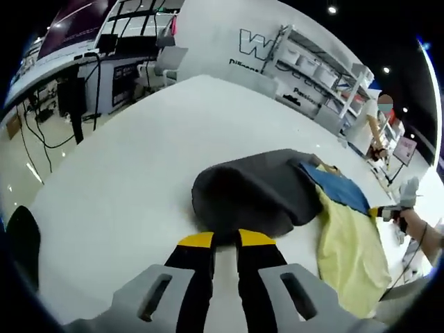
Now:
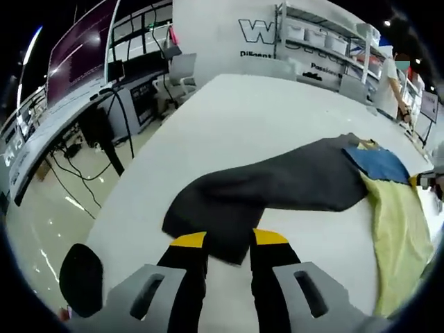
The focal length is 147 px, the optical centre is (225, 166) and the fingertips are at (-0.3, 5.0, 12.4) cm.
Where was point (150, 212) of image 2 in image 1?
[103, 191]
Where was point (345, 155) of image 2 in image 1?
[304, 171]
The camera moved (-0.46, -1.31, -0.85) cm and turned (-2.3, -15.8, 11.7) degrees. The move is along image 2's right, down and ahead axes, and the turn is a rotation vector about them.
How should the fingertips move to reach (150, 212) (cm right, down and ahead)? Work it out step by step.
Match in image 1: (103, 191)
Lens distortion: too large to triangulate
Depth by eye ~ 15.4 cm
Right of the camera ~ -8.9 cm
Down from the camera ~ 5.6 cm
Offset = (right, down, depth) - fingertips = (-8.9, 5.6, 15.4) - (-0.3, 5.0, 12.4) = (-8.6, 0.6, 3.0) cm
Would closing now pinch that exact spot? no
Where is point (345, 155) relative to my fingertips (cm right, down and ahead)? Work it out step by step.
Match in image 1: (304, 171)
Lens distortion: too large to triangulate
Depth by eye ~ 21.7 cm
Right of the camera ~ 23.4 cm
Down from the camera ~ -2.0 cm
Offset = (right, down, depth) - fingertips = (23.4, -2.0, 21.7) - (-0.3, 5.0, 12.4) = (23.7, -7.0, 9.3) cm
Would closing now pinch that exact spot? no
